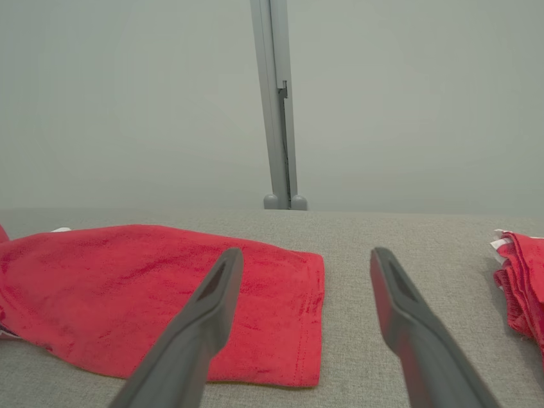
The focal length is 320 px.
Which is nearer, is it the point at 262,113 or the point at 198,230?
the point at 198,230

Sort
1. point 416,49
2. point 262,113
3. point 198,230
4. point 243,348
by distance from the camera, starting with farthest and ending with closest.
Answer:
point 262,113
point 416,49
point 198,230
point 243,348

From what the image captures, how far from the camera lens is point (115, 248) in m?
0.278

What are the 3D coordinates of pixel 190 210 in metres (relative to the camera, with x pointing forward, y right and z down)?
(0.502, -0.126, 0.011)

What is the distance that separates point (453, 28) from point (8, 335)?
2.484ft

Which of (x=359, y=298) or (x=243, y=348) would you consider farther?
(x=359, y=298)

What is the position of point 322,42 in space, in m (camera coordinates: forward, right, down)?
(0.632, 0.098, -0.312)

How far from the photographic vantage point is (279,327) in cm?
24.1

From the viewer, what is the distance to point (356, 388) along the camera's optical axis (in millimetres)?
205

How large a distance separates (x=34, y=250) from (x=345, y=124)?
58.3cm

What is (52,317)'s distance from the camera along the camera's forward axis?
0.249 metres

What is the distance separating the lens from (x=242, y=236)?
40.3 cm

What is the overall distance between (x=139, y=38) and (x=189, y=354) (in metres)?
0.798

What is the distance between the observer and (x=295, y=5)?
0.616 metres

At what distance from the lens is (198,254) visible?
27.2 cm

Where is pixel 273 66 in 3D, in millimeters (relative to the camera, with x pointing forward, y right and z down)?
(684, 4, -284)

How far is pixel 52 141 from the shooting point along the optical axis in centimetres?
89.3

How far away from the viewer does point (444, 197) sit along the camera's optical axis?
71.0 cm

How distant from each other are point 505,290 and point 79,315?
1.154 feet

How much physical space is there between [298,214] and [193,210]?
16.6 centimetres

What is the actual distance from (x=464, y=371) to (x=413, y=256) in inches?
11.74

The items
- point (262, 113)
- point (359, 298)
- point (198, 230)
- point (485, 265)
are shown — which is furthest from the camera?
point (262, 113)

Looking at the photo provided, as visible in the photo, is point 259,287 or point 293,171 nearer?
point 259,287
